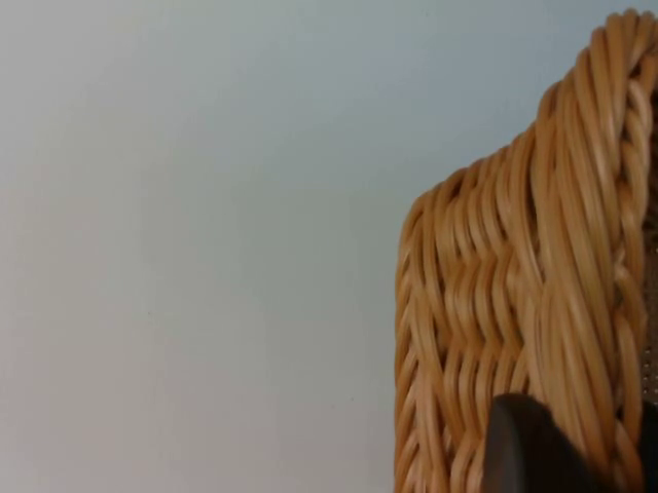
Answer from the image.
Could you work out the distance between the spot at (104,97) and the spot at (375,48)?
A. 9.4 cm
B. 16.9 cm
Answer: B
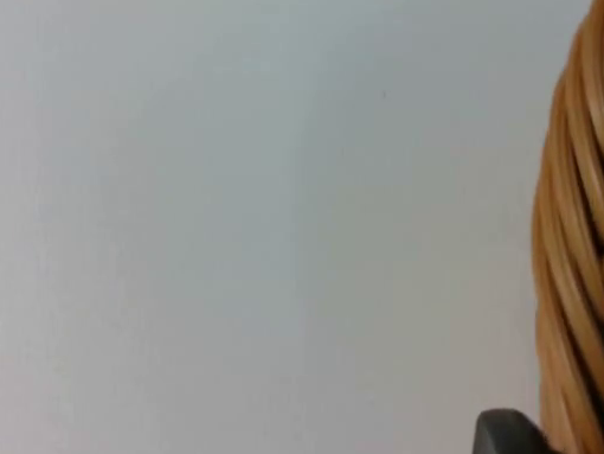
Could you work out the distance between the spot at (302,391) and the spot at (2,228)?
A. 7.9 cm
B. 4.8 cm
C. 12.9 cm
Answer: A
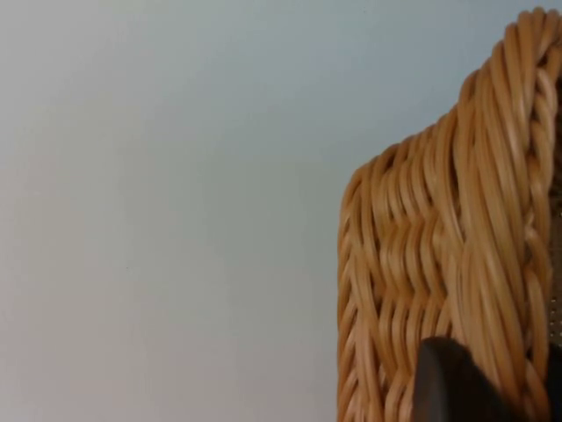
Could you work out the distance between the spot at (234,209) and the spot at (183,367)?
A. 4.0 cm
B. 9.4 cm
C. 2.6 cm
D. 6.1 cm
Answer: B
